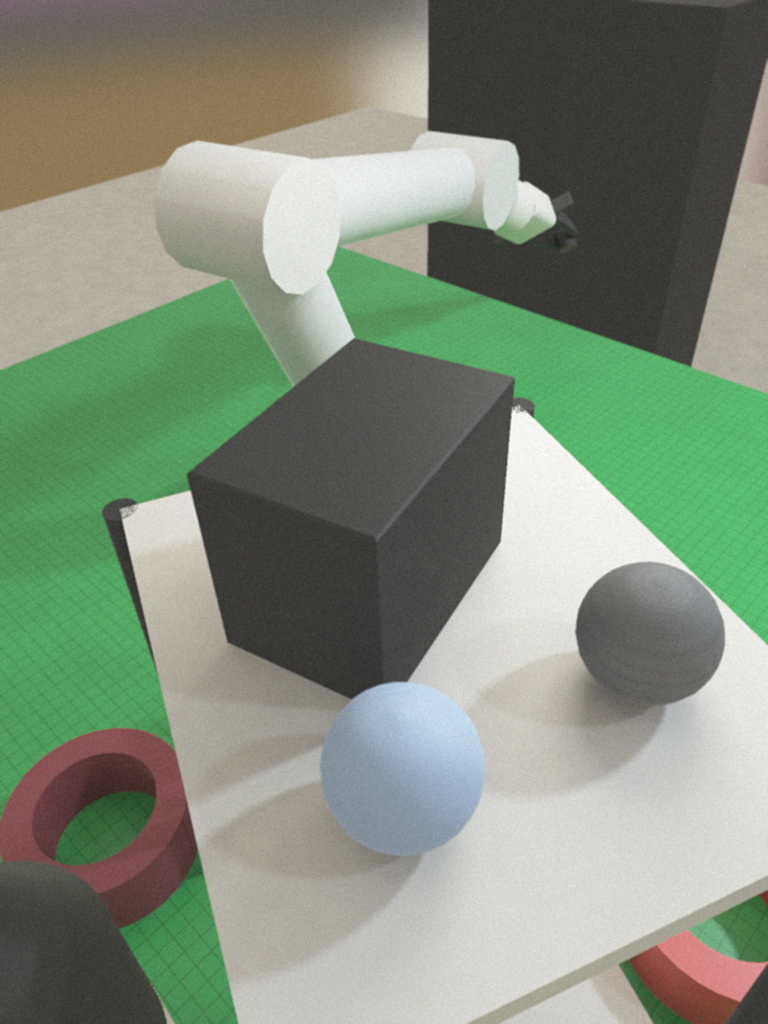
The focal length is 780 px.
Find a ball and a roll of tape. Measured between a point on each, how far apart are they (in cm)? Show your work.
Ball: pixel (650, 633), depth ≈ 21.5 cm
Roll of tape: pixel (92, 780), depth ≈ 53.2 cm
Gap across the image ≈ 31.0 cm
Depth gap = 53.2 - 21.5 = 31.7 cm
Distance = √(gap across the image² + depth gap²) = √(31.0² + 31.7²) = 44.3 cm
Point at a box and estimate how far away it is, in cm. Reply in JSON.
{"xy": [357, 513], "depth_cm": 20.2}
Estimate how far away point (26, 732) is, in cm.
59.1
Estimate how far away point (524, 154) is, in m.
2.046
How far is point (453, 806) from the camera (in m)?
0.186
